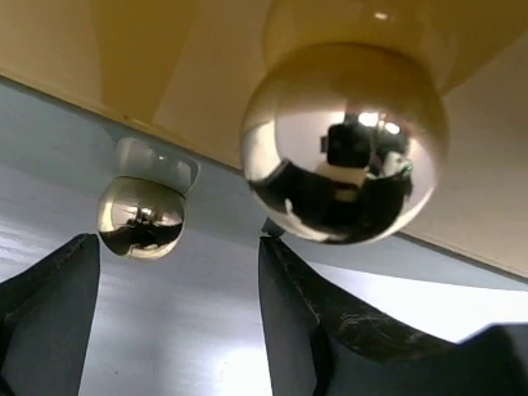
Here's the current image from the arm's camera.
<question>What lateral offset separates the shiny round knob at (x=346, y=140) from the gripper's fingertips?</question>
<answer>2 cm to the right, roughly.</answer>
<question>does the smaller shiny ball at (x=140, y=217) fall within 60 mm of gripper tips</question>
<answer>yes</answer>
